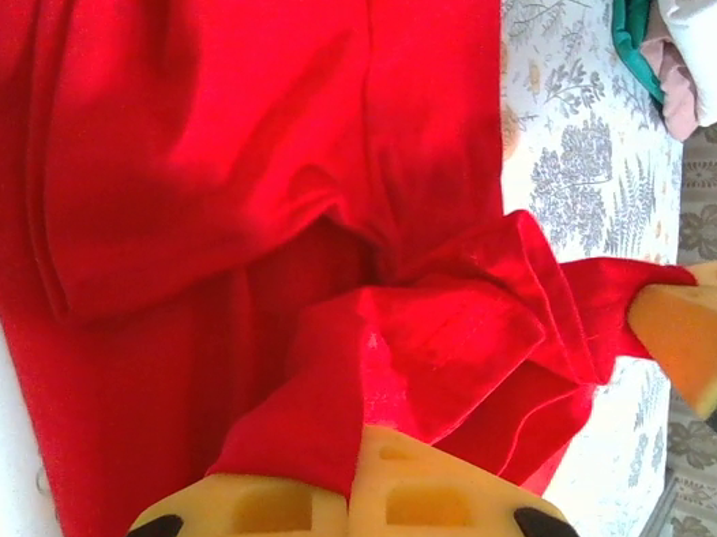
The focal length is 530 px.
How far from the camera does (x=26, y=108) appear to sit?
0.368ft

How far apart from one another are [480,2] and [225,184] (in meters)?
0.14

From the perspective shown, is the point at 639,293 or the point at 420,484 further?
the point at 639,293

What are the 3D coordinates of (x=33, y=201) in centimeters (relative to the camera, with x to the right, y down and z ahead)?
(-7.2, -1.5, 11.3)

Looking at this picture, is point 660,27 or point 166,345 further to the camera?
point 660,27

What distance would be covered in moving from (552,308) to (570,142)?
9.67 inches

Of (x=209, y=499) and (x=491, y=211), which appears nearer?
(x=209, y=499)

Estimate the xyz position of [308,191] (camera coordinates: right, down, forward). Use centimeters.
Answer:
(-1.5, -2.2, 15.3)

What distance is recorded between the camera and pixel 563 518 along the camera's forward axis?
0.06 metres

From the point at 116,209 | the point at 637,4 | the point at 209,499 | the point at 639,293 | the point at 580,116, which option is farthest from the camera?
the point at 637,4

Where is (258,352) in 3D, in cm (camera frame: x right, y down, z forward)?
(-2.9, 2.4, 15.0)

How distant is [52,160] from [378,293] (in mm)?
82

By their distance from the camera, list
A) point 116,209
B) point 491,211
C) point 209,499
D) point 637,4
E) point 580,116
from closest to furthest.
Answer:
1. point 209,499
2. point 116,209
3. point 491,211
4. point 580,116
5. point 637,4

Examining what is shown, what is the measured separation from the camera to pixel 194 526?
0.202 ft

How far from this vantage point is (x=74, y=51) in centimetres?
11.5

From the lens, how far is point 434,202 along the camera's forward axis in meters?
0.20

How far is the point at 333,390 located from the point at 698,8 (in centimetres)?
39.6

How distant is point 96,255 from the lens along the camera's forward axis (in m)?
0.12

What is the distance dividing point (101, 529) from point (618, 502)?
1.754 feet

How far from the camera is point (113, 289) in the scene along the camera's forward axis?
12.1 cm

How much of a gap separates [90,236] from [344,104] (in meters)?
0.09

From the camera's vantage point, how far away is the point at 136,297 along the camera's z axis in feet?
0.41

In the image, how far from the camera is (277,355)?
15.5cm
